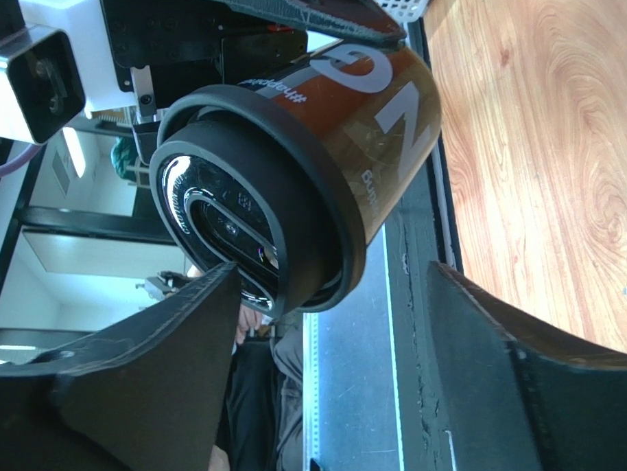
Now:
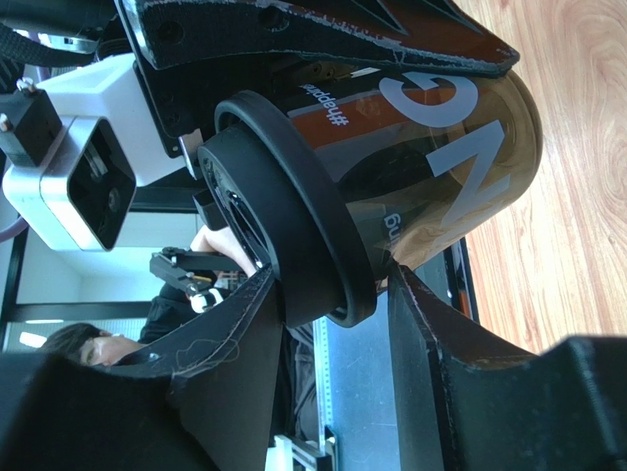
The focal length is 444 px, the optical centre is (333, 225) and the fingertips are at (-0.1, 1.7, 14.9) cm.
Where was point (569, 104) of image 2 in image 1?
[560, 148]
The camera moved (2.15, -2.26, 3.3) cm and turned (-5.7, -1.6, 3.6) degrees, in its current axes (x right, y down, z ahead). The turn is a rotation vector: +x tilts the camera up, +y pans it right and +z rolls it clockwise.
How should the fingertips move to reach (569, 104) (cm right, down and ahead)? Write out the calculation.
In image 1: (560, 148)
Lens distortion: small
Corrected for the turn = (560, 148) rotated by (5.7, 1.6, -3.6) degrees = (575, 85)
Parallax in y = 85 - 104 = -19 px
Pixels from centre = 85 - 225 = -140 px
Depth = (focal length * move down - pixels from centre * move ahead) / parallax = (444 * (-2.26) - (-140) * 3.3) / (-19) = (-1003.44 - (-462)) / (-19) = -541.44 / (-19) = 28.5 cm
Right of the camera: about 15.3 cm
Down from the camera: about -7.9 cm
Offset = (right, down, depth) - fingertips = (15.3, -7.9, 28.5) - (-0.1, 1.7, 14.9) = (15.4, -9.6, 13.6) cm
Between the fingers? no
